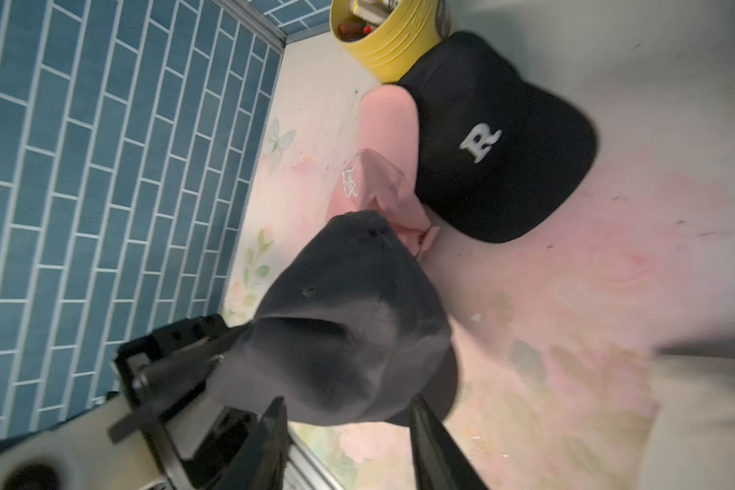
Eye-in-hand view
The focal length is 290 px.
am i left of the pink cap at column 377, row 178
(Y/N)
Y.
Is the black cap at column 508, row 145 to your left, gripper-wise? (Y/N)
N.
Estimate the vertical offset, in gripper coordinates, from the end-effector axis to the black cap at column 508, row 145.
Up by 38 mm.
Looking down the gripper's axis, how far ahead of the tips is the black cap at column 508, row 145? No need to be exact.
267 mm.
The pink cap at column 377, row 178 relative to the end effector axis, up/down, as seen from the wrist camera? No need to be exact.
Up by 3 mm.
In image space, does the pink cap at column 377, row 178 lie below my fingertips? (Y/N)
N.
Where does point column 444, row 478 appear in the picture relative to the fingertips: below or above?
Below.
